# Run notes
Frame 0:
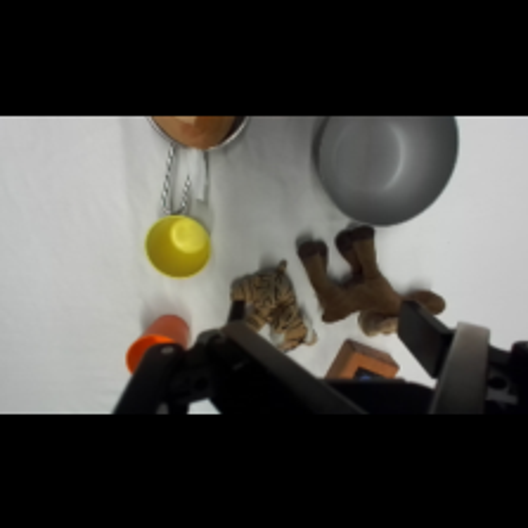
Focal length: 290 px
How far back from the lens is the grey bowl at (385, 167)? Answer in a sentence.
The camera is separated from the grey bowl at (385, 167) by 41.8 cm.
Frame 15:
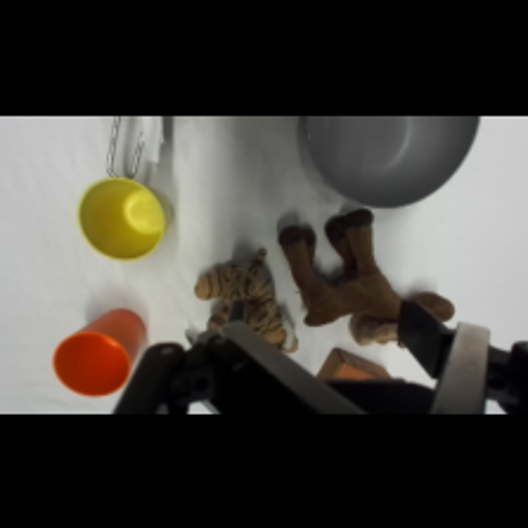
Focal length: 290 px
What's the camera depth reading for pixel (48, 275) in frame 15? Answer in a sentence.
Along the camera's viewing axis, pixel (48, 275) in frame 15 is 36.6 cm out.
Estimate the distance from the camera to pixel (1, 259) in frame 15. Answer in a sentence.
The image puts pixel (1, 259) in frame 15 at a depth of 35.7 cm.
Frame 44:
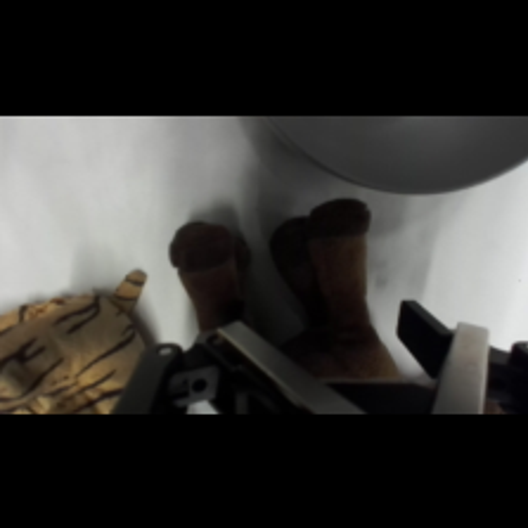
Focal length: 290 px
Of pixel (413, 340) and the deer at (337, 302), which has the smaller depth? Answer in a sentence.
Out of pixel (413, 340) and the deer at (337, 302), closest to the camera is pixel (413, 340).
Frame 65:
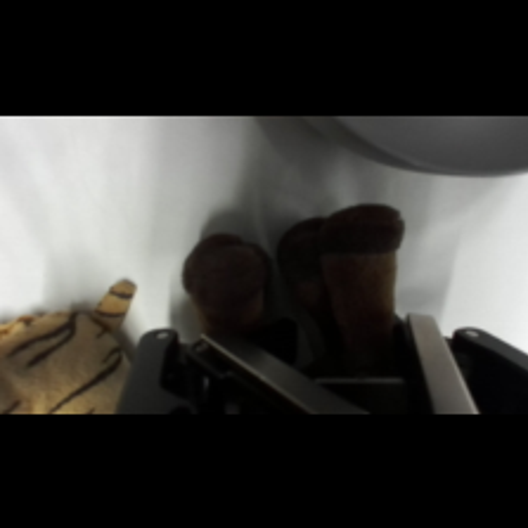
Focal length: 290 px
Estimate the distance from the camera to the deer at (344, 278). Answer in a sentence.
From the lens, the deer at (344, 278) is about 11.5 cm away.
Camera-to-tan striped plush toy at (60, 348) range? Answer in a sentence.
From where the picture was taken, the tan striped plush toy at (60, 348) is about 10.7 cm away.
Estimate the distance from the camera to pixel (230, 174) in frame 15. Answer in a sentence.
Measured from the camera, pixel (230, 174) in frame 15 is 34.7 cm away.
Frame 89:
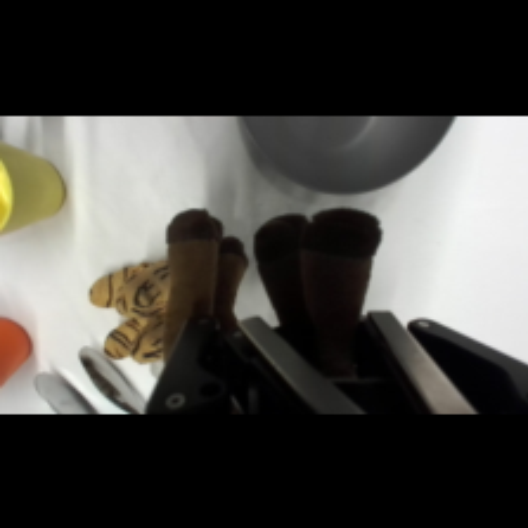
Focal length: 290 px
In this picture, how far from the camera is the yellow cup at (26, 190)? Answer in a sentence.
The camera depth at the yellow cup at (26, 190) is 20.9 cm.
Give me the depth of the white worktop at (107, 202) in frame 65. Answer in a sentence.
The camera is separated from the white worktop at (107, 202) in frame 65 by 14.0 cm.
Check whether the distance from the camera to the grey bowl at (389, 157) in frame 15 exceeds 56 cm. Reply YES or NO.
NO
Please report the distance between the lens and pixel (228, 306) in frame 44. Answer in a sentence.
In camera coordinates, pixel (228, 306) in frame 44 has a depth of 15.5 cm.
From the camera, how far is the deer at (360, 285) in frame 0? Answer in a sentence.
The image puts the deer at (360, 285) in frame 0 at a depth of 43.1 cm.
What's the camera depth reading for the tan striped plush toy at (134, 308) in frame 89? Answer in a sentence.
The tan striped plush toy at (134, 308) in frame 89 sits 20.7 cm from the camera.
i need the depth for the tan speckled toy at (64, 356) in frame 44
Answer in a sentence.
The camera depth at the tan speckled toy at (64, 356) in frame 44 is 12.3 cm.
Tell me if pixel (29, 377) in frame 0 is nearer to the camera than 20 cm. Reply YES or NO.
NO
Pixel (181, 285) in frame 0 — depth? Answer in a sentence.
The distance between the lens and pixel (181, 285) in frame 0 is 45.3 cm.
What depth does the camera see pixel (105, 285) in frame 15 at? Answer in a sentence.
In camera coordinates, pixel (105, 285) in frame 15 has a depth of 37.3 cm.
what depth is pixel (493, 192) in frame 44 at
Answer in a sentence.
Pixel (493, 192) in frame 44 lies at roughly 19.3 cm from the camera.
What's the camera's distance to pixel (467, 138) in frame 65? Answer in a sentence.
The distance from the camera to pixel (467, 138) in frame 65 comes out to 12.3 cm.
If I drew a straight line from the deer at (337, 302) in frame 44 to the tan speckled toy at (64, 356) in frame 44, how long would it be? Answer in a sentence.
The distance of the deer at (337, 302) in frame 44 from the tan speckled toy at (64, 356) in frame 44 is about 13.4 cm.
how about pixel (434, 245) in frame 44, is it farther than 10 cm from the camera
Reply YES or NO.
YES
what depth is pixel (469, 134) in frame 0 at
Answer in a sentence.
The z-distance from the camera to pixel (469, 134) in frame 0 is 41.7 cm.
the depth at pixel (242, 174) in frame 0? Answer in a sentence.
The image puts pixel (242, 174) in frame 0 at a depth of 41.2 cm.
